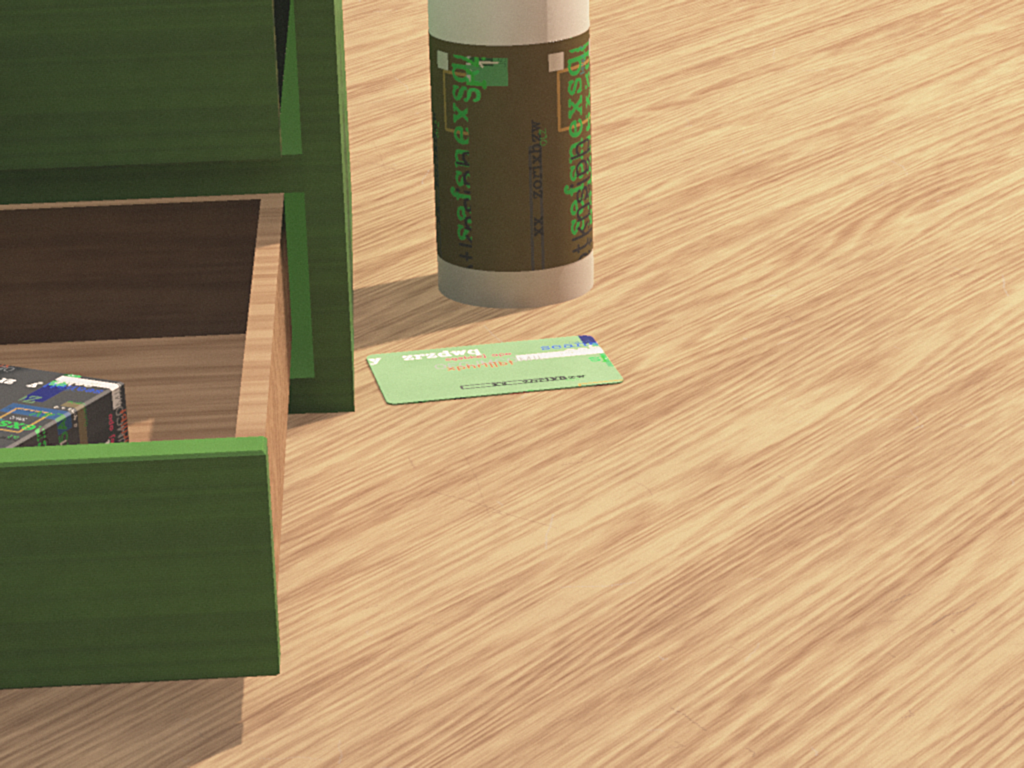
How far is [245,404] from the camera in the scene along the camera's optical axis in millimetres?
730

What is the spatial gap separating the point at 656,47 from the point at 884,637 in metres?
0.757

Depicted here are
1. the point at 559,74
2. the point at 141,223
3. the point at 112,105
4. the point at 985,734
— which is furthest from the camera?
the point at 559,74

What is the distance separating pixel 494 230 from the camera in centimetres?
100.7

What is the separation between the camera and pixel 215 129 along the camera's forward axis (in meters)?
0.864

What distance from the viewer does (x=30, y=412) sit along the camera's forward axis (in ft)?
2.608

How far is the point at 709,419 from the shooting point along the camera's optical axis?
2.943ft

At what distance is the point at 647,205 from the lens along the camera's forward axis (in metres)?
1.148

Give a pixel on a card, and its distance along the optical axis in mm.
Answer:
[492,370], 948 mm

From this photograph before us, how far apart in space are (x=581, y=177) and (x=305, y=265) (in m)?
0.115

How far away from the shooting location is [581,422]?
898 mm

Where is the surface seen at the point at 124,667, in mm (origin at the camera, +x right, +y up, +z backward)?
(-101, -74, -682)

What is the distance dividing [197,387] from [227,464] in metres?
0.232

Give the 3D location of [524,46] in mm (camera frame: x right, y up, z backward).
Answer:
(5, 127, -982)

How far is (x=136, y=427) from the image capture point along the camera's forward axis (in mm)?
858

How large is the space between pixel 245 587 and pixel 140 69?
0.243m

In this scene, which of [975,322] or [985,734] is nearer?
[985,734]

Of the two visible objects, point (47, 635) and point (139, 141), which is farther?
point (139, 141)
